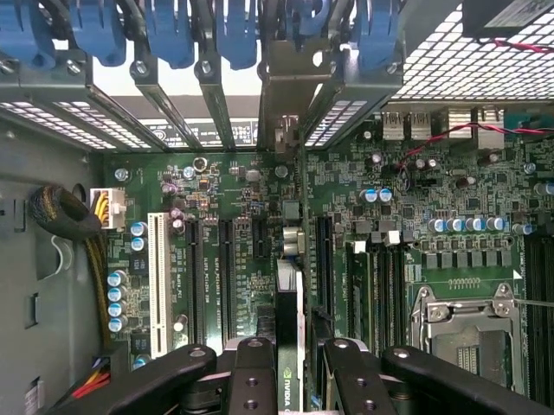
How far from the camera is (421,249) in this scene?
0.744ft

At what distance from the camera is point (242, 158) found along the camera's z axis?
0.723 ft

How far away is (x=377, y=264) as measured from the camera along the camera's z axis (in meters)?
0.22

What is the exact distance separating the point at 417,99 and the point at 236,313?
16.8 cm

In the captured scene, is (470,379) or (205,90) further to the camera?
(205,90)

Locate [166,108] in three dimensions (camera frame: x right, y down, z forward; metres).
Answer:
(-0.044, -0.042, 0.137)

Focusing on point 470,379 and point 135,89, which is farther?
point 135,89

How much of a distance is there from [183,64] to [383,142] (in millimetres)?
155

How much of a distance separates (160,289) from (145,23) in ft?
0.49

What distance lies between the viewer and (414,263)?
226 mm

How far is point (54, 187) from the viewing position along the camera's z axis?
0.16 metres

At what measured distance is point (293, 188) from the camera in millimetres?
222

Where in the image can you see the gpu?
(289, 347)

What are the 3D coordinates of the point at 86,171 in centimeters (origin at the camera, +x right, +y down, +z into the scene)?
(-11.4, -2.4, 20.4)

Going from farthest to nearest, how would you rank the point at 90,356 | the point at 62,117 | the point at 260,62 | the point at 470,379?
the point at 90,356, the point at 62,117, the point at 260,62, the point at 470,379

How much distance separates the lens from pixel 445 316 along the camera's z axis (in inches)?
8.86

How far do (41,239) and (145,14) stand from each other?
0.12 meters

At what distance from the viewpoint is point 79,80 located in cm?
10.7
